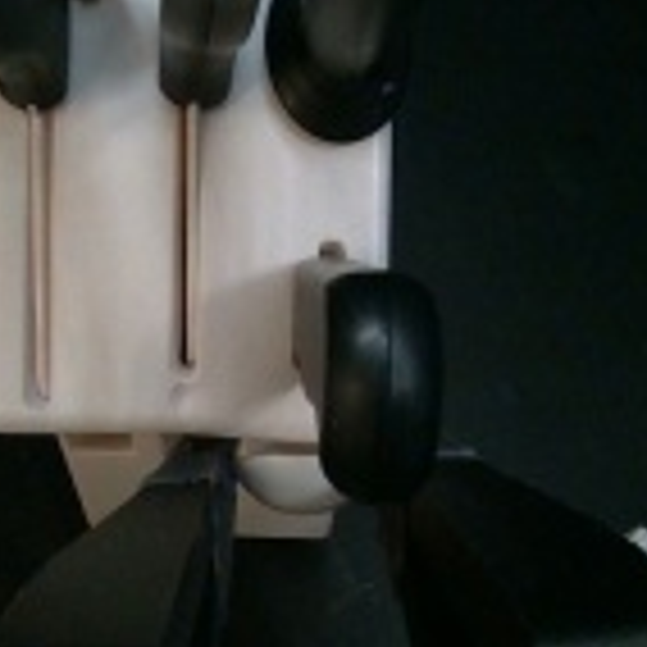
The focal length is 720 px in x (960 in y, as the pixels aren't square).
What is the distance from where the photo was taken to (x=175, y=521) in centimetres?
9.7

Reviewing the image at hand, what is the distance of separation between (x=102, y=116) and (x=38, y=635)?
0.07 m

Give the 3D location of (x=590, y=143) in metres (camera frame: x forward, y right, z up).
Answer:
(0.284, 0.102, 0.051)

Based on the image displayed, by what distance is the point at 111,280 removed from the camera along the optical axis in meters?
0.12

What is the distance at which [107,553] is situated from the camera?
0.290 feet

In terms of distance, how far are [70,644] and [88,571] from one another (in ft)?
0.04

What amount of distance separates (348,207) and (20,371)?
0.06 metres

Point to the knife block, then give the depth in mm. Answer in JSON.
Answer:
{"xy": [116, 280], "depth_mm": 115}

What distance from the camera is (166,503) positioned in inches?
4.01

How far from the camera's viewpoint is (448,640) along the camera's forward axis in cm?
11.4

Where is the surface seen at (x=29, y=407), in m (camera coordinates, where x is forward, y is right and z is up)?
(0.113, -0.048, -0.010)

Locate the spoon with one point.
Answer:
[371,380]

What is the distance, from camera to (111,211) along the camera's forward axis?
11.5 cm

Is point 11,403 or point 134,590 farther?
point 11,403

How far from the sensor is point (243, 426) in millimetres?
117

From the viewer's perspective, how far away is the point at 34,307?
0.11 meters

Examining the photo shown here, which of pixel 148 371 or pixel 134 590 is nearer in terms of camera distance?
pixel 134 590

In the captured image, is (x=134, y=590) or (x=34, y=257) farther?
(x=34, y=257)
